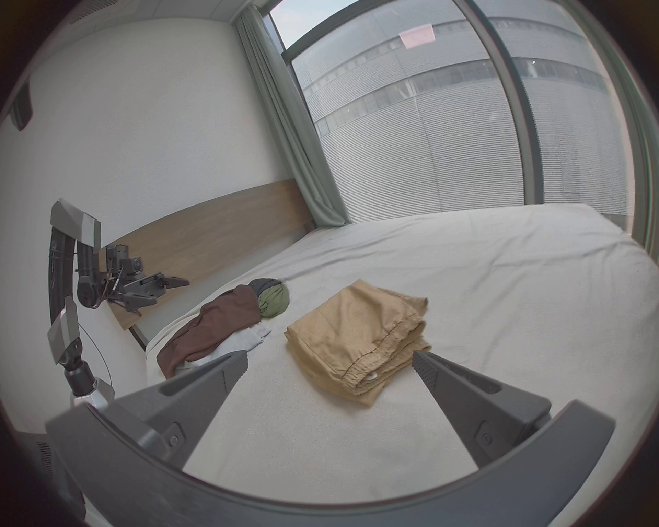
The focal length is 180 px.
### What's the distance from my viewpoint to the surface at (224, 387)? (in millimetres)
Depth: 65 millimetres.

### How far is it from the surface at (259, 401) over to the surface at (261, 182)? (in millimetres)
They're about 1305 millimetres apart.

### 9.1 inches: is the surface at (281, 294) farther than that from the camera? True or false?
true

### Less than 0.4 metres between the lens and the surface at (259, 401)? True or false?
true

